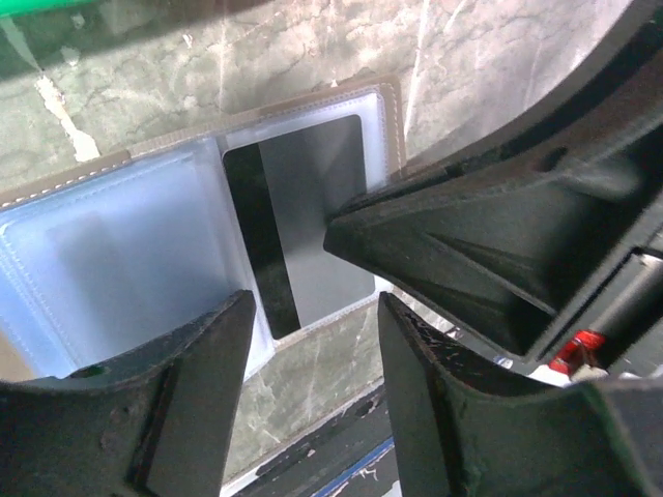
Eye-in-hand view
Prompt: depth check: the surface at (117, 70) beyond the surface at (231, 185)?
Response: no

Prompt: In this picture, how far from the camera is the surface at (310, 361) (cm)?
Response: 20.1

Prompt: Are the camera and the surface at (49, 63) separated by more than 6 centimetres?
Response: yes

Prompt: please estimate depth for the surface at (330, 345)
I need it in cm.
Response: 20.4

